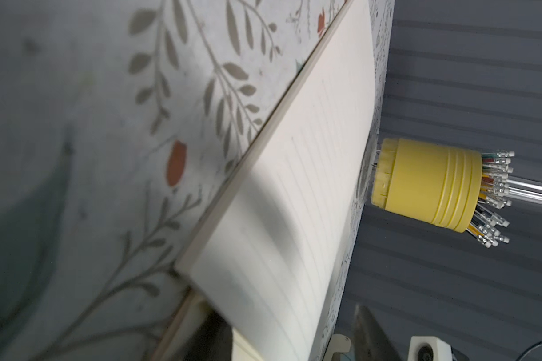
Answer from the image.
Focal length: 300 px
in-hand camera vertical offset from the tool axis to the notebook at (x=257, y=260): 0.4 in up.
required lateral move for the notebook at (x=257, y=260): Left.
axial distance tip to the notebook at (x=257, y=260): 0.6 in.
